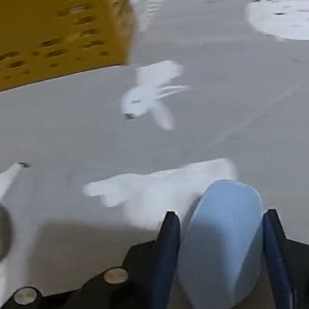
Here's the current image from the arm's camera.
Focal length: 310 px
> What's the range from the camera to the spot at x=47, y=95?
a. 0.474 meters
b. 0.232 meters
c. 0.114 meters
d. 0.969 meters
b. 0.232 meters
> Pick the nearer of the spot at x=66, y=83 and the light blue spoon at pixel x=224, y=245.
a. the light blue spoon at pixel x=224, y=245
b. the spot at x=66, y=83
a. the light blue spoon at pixel x=224, y=245
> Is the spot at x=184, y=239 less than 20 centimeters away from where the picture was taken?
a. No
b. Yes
b. Yes
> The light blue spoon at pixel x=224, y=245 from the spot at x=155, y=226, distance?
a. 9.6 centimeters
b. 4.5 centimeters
b. 4.5 centimeters
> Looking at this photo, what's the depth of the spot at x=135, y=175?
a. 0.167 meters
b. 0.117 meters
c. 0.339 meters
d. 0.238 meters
a. 0.167 meters
